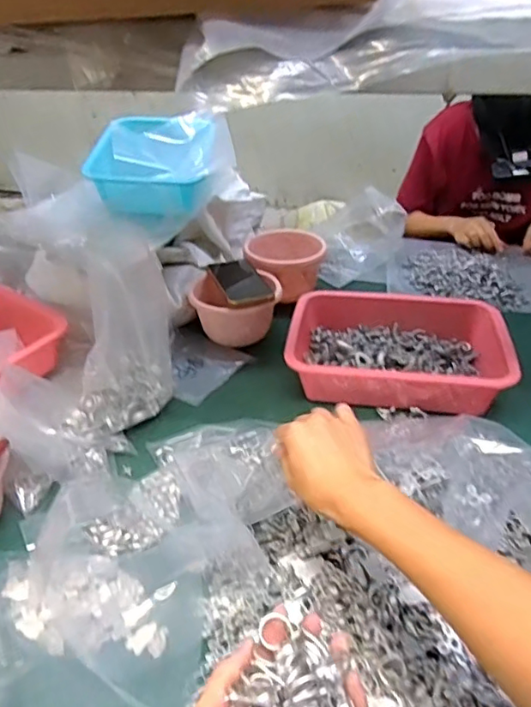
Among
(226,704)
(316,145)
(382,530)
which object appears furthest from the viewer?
(316,145)

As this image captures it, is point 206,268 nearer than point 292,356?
No

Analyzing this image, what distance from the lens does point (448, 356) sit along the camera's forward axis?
2.798 feet

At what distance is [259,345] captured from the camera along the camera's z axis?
36.51 inches

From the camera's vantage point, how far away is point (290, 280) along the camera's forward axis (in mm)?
1008

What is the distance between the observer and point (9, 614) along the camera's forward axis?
530 millimetres

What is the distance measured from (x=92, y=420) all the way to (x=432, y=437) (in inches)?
16.51

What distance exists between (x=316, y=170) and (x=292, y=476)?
2.00 meters

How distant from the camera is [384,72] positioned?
0.40m

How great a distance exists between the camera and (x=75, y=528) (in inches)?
24.03

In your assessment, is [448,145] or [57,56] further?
[448,145]

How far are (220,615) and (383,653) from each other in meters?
0.15

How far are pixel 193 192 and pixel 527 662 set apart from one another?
782 mm

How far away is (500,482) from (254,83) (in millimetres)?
478

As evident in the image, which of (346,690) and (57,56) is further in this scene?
(57,56)

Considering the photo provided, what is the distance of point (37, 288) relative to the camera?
931 mm

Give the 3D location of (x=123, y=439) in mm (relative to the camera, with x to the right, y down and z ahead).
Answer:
(-183, 111, 730)

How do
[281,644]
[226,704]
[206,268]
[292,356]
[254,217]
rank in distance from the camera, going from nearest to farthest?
[226,704]
[281,644]
[292,356]
[206,268]
[254,217]

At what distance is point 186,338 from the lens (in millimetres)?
951

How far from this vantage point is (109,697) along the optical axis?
463 millimetres

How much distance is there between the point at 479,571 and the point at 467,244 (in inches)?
39.78

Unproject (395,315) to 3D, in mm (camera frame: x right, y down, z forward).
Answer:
(215, -62, 933)

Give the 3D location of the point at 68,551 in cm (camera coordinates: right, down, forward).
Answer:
(-20.5, 20.6, 58.6)
